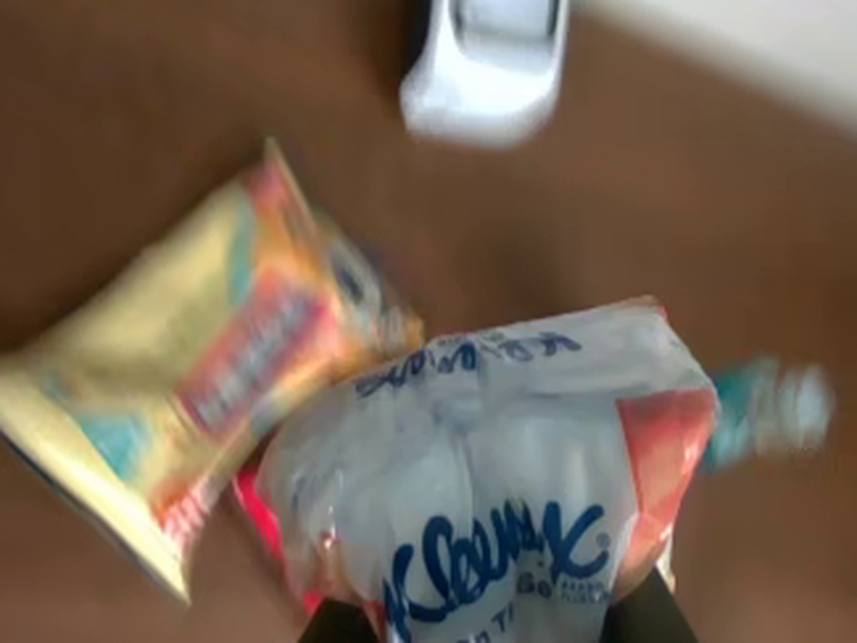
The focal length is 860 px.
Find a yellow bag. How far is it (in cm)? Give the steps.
Location: (249, 312)
Endpoints: (63, 488), (341, 237)
Size in the image = sqrt((341 - 63)**2 + (488 - 237)**2) = 375 px
Physical size ~ 18.3 cm
Distance = focal length * physical size / size in the image = 860 * 18.3 / 375 = 42.0 cm
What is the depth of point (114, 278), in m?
0.433
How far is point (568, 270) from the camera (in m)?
0.590
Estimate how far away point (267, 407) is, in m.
0.404
